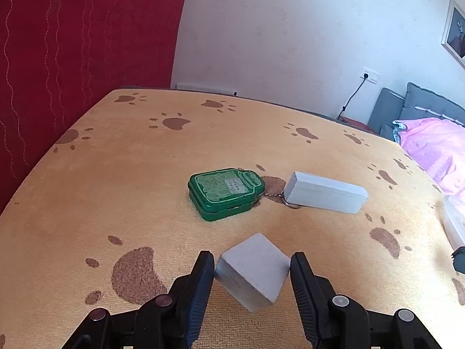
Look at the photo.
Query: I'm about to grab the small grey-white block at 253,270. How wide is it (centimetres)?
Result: My estimate is 3.4 centimetres.
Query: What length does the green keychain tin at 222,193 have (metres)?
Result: Estimated 0.067 metres.
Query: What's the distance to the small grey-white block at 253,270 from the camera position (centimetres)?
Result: Close to 11.0 centimetres.
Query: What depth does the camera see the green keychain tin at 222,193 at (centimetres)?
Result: 18.5 centimetres, roughly.
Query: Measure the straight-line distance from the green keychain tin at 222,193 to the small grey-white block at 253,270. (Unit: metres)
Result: approx 0.089 metres
